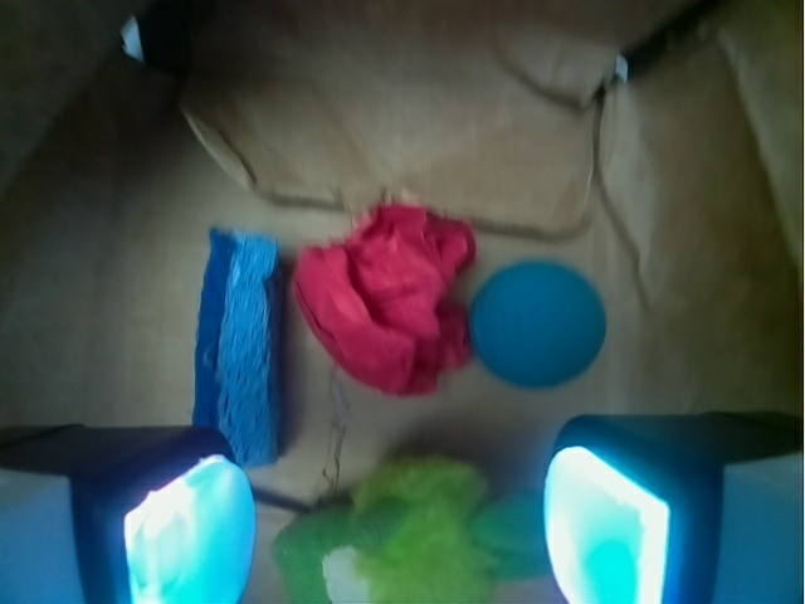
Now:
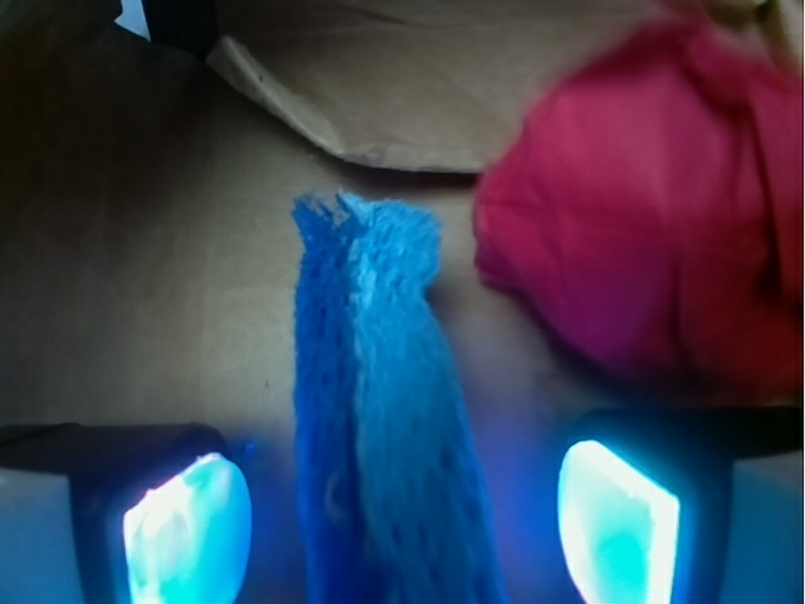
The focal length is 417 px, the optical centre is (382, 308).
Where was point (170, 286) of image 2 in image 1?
[149, 236]
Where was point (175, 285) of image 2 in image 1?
[152, 236]
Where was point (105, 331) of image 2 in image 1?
[111, 259]
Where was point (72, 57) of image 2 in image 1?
[92, 79]
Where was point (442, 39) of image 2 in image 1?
[344, 89]
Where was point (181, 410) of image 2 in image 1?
[151, 307]
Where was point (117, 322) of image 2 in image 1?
[118, 254]
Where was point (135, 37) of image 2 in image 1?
[134, 60]
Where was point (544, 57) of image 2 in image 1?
[409, 115]
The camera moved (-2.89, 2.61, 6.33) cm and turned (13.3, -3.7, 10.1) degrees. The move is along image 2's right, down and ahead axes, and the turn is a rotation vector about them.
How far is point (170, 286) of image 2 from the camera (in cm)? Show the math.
Same point in image 1: (149, 236)
Lens distortion: small
Without the rotation = (149, 236) rotated by (-13.3, 3.7, -10.1) degrees = (183, 372)
Shift in y = 372 - 286 = 86 px
Pixels from centre = 372 - 308 = 64 px
Depth = (focal length * move down - pixels from centre * move ahead) / shift = (417 * 2.61 - 64 * 6.33) / 86 = (1088.37 - 405.12) / 86 = 683.25 / 86 = 7.9 cm
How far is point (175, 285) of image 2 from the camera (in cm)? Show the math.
Same point in image 1: (152, 236)
Lens distortion: small
Without the rotation = (152, 236) rotated by (-13.3, 3.7, -10.1) degrees = (186, 371)
Shift in y = 371 - 285 = 86 px
Pixels from centre = 371 - 308 = 63 px
Depth = (focal length * move down - pixels from centre * move ahead) / shift = (417 * 2.61 - 63 * 6.33) / 86 = (1088.37 - 398.79) / 86 = 689.58 / 86 = 8.0 cm
